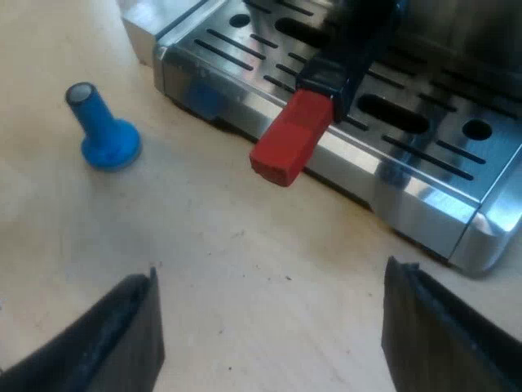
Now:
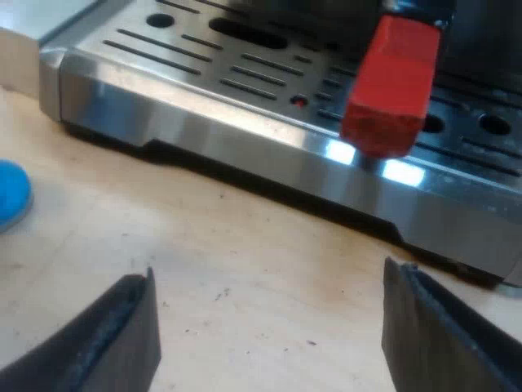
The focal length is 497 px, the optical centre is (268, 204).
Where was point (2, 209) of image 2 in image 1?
[118, 156]
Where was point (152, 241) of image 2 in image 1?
[205, 189]
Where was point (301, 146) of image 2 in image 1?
hidden
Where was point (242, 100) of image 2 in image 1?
[275, 94]
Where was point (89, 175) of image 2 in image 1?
[179, 136]
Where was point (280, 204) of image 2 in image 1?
[303, 174]
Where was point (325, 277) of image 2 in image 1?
[316, 234]
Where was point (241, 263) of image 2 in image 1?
[260, 214]
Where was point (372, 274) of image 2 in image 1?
[353, 238]
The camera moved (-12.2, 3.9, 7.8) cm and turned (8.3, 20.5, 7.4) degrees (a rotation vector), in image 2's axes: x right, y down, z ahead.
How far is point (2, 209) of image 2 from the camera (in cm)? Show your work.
In image 1: (118, 156)
Lens distortion: small
Without the rotation = (118, 156) rotated by (-8.3, -20.5, -7.4) degrees = (-111, 263)
Shift in x = -111 - 2 = -113 px
Pixels from centre = -111 - 268 = -379 px
Depth = (focal length · move right - pixels from centre · move ahead) / shift = (497 · (-12.2) - (-379) · 7.8) / (-113) = (-6063.4 - (-2956.2)) / (-113) = -3107.2 / (-113) = 27.5 cm
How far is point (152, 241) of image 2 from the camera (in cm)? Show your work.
In image 1: (205, 189)
Lens distortion: small
Without the rotation = (205, 189) rotated by (-8.3, -20.5, -7.4) degrees = (9, 286)
Shift in x = 9 - 152 = -143 px
Pixels from centre = 9 - 268 = -259 px
Depth = (focal length · move right - pixels from centre · move ahead) / shift = (497 · (-12.2) - (-259) · 7.8) / (-143) = (-6063.4 - (-2020.2)) / (-143) = -4043.2 / (-143) = 28.3 cm
